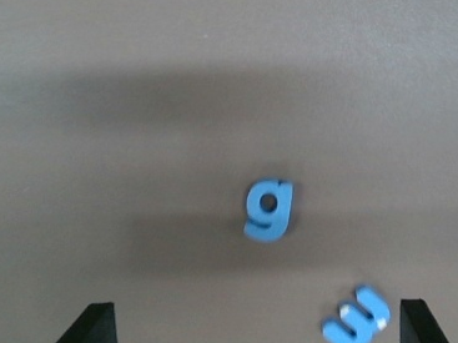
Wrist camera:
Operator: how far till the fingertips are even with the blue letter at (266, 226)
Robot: about 99 mm
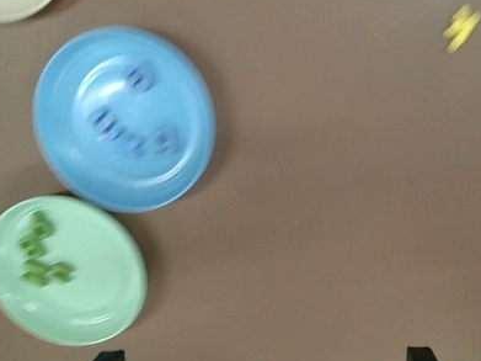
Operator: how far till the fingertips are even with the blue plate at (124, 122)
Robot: about 383 mm
